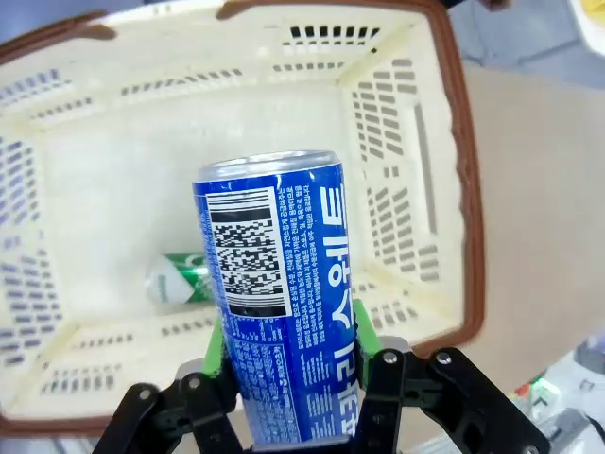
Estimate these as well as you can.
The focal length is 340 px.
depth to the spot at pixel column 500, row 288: 19in
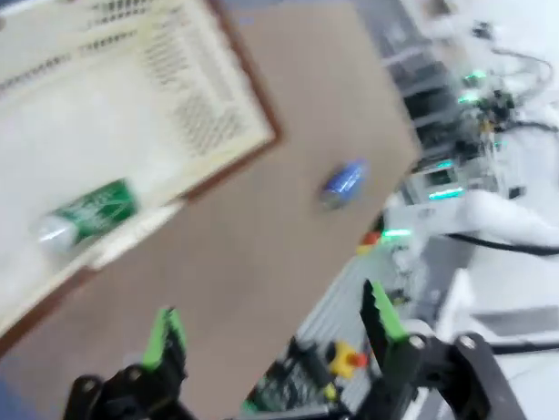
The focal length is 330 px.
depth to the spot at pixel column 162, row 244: 18in
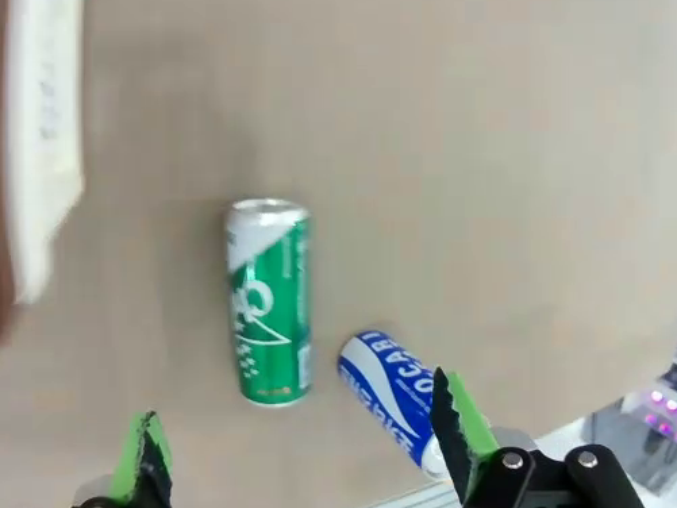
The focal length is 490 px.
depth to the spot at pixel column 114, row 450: 13in
